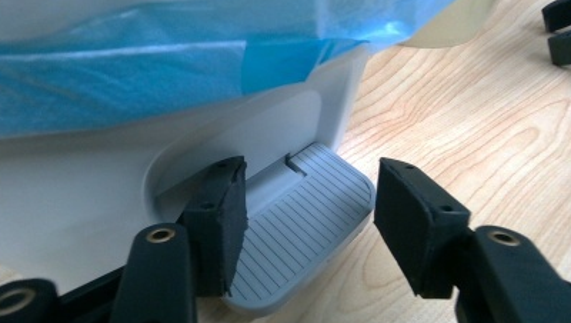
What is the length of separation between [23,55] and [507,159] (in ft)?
0.679

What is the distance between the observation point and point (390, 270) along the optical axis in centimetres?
12.7

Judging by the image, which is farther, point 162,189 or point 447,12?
point 447,12

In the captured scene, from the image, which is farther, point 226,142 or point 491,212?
point 491,212

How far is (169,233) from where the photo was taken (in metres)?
0.065

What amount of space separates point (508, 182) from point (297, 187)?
0.128m

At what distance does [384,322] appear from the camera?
11.4 centimetres

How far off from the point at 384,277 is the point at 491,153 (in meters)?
0.105

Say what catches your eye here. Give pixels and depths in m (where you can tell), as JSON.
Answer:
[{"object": "grey ribbed pedal", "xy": [303, 223], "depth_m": 0.094}, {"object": "blue plastic liner", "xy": [156, 72]}]

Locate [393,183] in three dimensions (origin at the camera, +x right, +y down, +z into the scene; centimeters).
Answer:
(3.1, 0.6, 8.9)

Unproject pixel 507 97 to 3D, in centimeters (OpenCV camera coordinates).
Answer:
(15.2, -4.3, 21.2)

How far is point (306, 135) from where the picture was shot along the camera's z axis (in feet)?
0.366

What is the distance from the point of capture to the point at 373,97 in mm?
204

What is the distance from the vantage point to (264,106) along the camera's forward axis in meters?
0.095

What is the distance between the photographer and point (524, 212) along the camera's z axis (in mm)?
150

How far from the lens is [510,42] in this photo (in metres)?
0.266

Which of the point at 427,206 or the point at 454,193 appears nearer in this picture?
the point at 427,206

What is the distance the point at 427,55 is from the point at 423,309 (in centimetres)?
19.8
